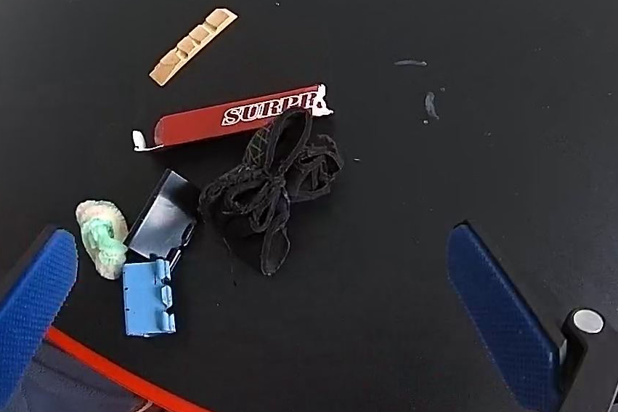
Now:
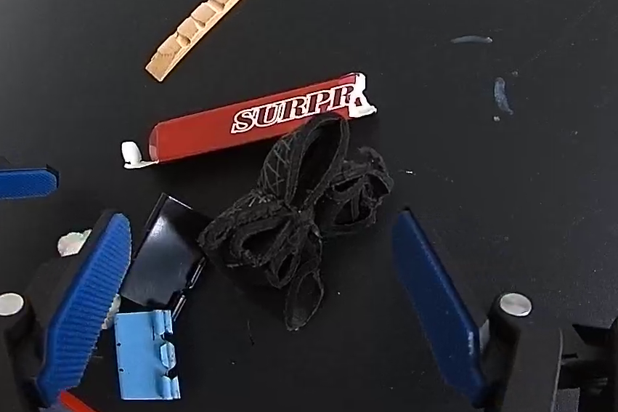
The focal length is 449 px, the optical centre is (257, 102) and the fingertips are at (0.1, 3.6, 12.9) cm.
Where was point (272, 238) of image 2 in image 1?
[255, 194]
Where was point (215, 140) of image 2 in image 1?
[208, 130]
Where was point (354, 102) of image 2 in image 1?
[316, 104]
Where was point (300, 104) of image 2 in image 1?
[275, 105]
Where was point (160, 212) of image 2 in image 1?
[163, 185]
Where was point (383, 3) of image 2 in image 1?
[345, 32]
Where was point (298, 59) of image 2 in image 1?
[275, 72]
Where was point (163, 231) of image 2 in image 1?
[165, 200]
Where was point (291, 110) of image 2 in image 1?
[269, 109]
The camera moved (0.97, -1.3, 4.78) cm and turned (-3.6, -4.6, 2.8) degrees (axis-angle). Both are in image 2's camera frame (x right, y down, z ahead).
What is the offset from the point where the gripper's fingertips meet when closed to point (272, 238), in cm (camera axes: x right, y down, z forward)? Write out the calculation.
Same point in image 1: (255, 194)
Lens distortion: small
Without the rotation = (255, 194) rotated by (3.6, 4.6, -2.8) degrees = (295, 164)
Disparity in y = 164 − 238 = -74 px
Pixels from centre = 164 − 102 = 62 px
Depth = (focal length × move down − pixels from centre × move ahead) ÷ disparity = (449 × (-1.3) − 62 × 4.78) ÷ (-74) = (-583.7 − 296.36) ÷ (-74) = -880.06 ÷ (-74) = 11.9 cm
Right of the camera = (x − centre x) × depth ÷ focal length = (272 − 257) × 11.9 ÷ 449 = 0.4 cm
Down from the camera = (y − centre y) × depth ÷ focal length = (238 − 102) × 11.9 ÷ 449 = 3.6 cm
Offset = (right, down, depth) − fingertips = (0.4, 3.6, 11.9) − (0.1, 3.6, 12.9) = (0.3, 0.0, -1.0) cm
Between the fingers? yes
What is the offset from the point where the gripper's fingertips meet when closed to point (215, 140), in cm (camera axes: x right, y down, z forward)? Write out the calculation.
Same point in image 1: (208, 130)
Lens distortion: small
Without the rotation = (208, 130) rotated by (3.6, 4.6, -2.8) degrees = (245, 103)
Disparity in y = 103 − 140 = -37 px
Pixels from centre = 103 − 102 = 1 px
Depth = (focal length × move down − pixels from centre × move ahead) ÷ disparity = (449 × (-1.3) − 1 × 4.78) ÷ (-37) = (-583.7 − 4.78) ÷ (-37) = -588.48 ÷ (-37) = 15.9 cm
Right of the camera = (x − centre x) × depth ÷ focal length = (215 − 257) × 15.9 ÷ 449 = -1.5 cm
Down from the camera = (y − centre y) × depth ÷ focal length = (140 − 102) × 15.9 ÷ 449 = 1.3 cm
Offset = (right, down, depth) − fingertips = (-1.5, 1.3, 15.9) − (0.1, 3.6, 12.9) = (-1.6, -2.3, 3.0) cm
Between the fingers? no
